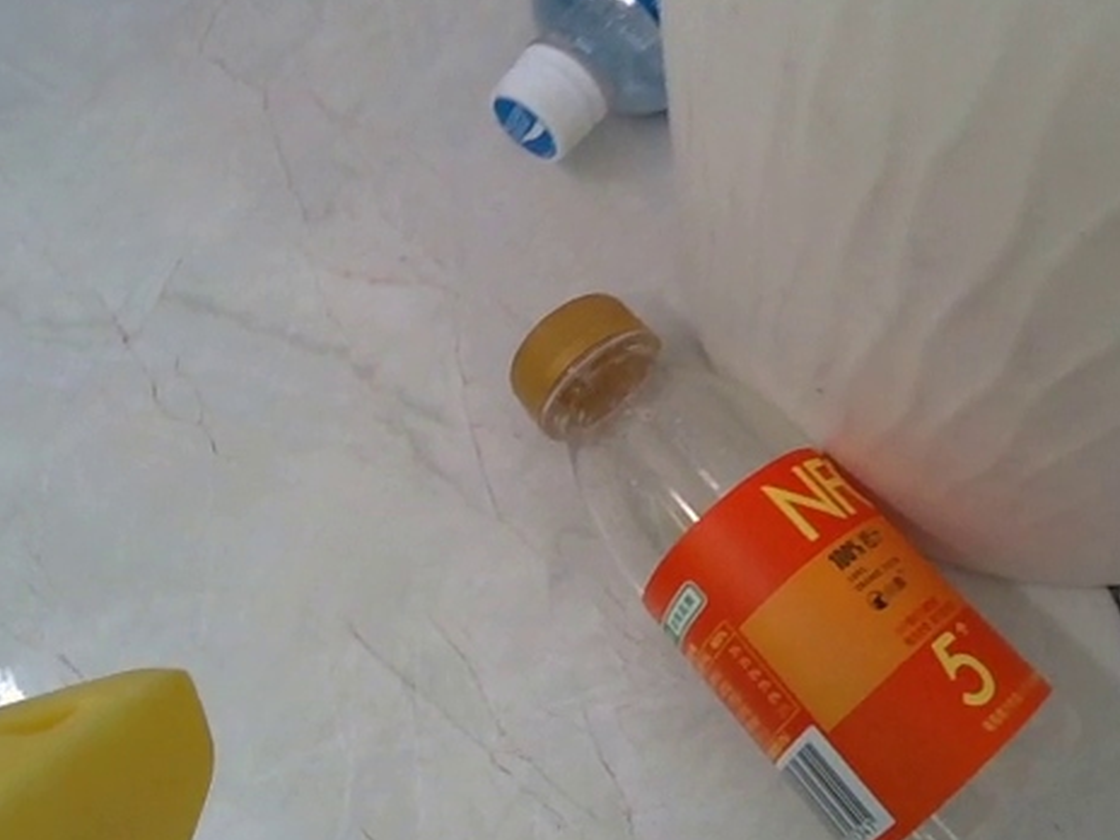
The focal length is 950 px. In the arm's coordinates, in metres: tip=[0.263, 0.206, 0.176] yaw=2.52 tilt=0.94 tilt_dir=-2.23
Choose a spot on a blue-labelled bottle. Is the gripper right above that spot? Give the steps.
Blue-labelled bottle: pixel (599, 1)
Where the gripper would land: (643, 796)
Error right in the image ≈ -0.015 m
Error up in the image ≈ 0.210 m
Image right, in the arm's axes = (cos(yaw), sin(yaw)) = (cos(2.52), sin(2.52)) = (-0.813, 0.582)
Image up, in the arm's axes = (-sin(yaw), cos(yaw)) = (-0.582, -0.813)
Move = error right * image right + error up * image up = -0.015 * (-0.813, 0.582) + 0.210 * (-0.582, -0.813) = (-0.110, -0.179) m
Target = tip + move = (0.263, 0.206) + (-0.110, -0.179) = (0.153, 0.027) m
Distance to move = sqrt((-0.110)^2 + (-0.179)^2) = 0.210 m
Lined up (within 0.02 m)? 0.210 >= 0.02, so no
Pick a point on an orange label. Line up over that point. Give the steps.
Orange label: pixel (807, 621)
Where the gripper would land: (643, 796)
Error right in the image ≈ 0.033 m
Error up in the image ≈ 0.031 m
Image right, in the arm's axes = (cos(yaw), sin(yaw)) = (cos(2.52), sin(2.52)) = (-0.813, 0.582)
Image up, in the arm's axes = (-sin(yaw), cos(yaw)) = (-0.582, -0.813)
Move = error right * image right + error up * image up = 0.033 * (-0.813, 0.582) + 0.031 * (-0.582, -0.813) = (-0.045, -0.006) m
Target = tip + move = (0.263, 0.206) + (-0.045, -0.006) = (0.218, 0.200) m
Distance to move = sqrt((-0.045)^2 + (-0.006)^2) = 0.045 m
Lined up before moving (within 0.02 m)? 0.045 >= 0.02, so no
